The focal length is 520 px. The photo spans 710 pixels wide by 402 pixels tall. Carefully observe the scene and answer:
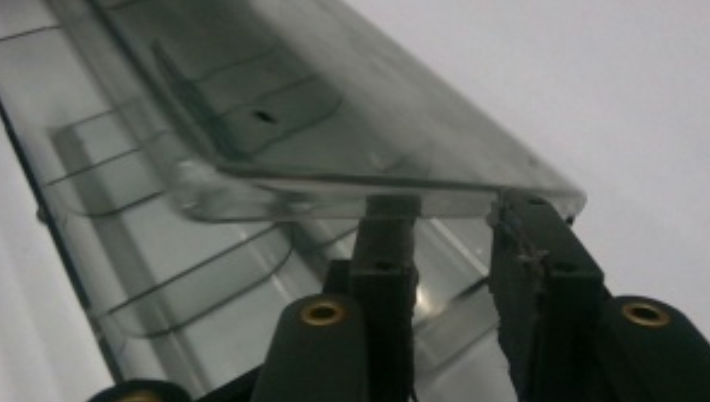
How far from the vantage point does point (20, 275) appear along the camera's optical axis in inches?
7.74

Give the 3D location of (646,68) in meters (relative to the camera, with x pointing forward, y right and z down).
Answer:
(0.275, 0.161, -0.073)

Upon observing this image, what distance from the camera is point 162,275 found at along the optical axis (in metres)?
0.191

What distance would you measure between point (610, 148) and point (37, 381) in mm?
242

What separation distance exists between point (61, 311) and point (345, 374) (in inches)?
6.35

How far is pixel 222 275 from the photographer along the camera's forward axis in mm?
189

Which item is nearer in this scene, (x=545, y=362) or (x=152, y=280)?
(x=545, y=362)

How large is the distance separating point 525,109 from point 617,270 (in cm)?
9.5

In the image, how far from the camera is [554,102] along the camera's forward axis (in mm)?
256

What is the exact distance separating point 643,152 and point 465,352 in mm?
137

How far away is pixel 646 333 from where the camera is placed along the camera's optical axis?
0.217ft

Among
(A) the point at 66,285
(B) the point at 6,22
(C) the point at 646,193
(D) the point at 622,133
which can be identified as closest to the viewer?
(A) the point at 66,285

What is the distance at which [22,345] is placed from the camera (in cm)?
17.9

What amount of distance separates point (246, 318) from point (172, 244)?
0.043m

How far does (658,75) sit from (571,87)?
2.10 inches

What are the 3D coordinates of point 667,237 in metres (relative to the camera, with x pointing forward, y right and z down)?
(0.201, 0.127, 0.015)

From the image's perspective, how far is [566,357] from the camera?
0.244ft

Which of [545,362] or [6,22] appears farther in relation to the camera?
[6,22]

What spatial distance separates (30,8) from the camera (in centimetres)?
31.0

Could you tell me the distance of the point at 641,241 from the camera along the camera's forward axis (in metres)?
0.200

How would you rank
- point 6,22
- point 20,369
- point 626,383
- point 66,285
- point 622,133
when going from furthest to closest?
point 6,22
point 622,133
point 66,285
point 20,369
point 626,383

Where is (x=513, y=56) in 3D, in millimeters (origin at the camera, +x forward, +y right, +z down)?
(281, 87, -79)

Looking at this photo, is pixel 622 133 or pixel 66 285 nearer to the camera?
pixel 66 285
